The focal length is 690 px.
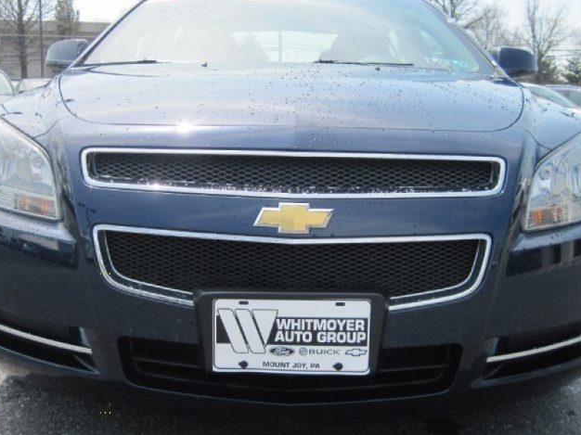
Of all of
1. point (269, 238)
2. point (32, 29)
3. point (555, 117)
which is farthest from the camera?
point (32, 29)

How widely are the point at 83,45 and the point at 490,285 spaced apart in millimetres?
2356

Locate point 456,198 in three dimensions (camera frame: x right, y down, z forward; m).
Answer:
(0.39, -0.05, 1.61)

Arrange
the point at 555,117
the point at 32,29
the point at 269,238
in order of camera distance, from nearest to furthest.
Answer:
the point at 269,238
the point at 555,117
the point at 32,29

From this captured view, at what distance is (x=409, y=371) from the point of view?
1.65 m

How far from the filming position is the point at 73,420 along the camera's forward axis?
2.07 m

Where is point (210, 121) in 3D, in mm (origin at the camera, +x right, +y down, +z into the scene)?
(-198, -238, 1697)

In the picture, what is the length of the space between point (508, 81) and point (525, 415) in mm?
1139

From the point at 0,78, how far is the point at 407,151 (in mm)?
11758

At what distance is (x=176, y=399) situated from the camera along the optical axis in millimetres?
1638

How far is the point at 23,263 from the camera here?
1.67 metres

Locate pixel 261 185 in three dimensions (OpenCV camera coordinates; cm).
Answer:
(-7, -7, 158)

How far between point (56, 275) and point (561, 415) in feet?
5.33

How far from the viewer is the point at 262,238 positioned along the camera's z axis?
5.03 feet

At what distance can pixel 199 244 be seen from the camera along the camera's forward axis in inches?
61.5

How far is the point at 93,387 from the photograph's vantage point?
1.69m

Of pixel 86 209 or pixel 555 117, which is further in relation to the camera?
pixel 555 117

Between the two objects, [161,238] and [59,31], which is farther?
[59,31]

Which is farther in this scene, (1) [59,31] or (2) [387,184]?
(1) [59,31]

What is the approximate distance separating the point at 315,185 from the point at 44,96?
0.98 metres

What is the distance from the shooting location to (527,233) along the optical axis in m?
1.67

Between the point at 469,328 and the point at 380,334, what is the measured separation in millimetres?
219

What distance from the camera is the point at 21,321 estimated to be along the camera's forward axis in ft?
5.66
